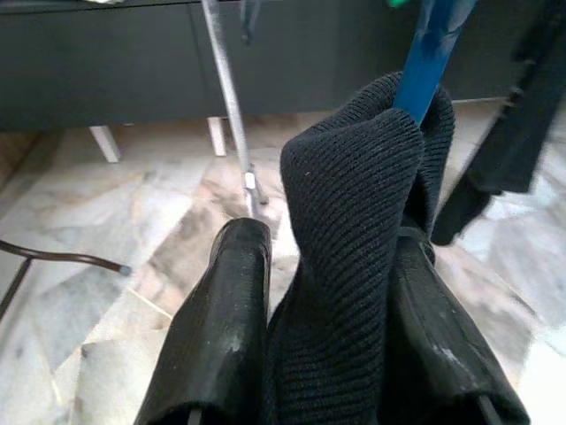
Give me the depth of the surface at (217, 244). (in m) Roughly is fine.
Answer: 0.08 m
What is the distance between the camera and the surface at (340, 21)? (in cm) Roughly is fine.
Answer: 86 cm
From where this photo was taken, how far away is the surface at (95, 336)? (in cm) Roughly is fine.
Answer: 84 cm
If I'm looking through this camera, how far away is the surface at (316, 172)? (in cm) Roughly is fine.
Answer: 7 cm
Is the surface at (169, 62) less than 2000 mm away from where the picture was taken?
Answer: yes
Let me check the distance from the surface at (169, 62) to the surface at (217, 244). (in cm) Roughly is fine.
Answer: 97 cm
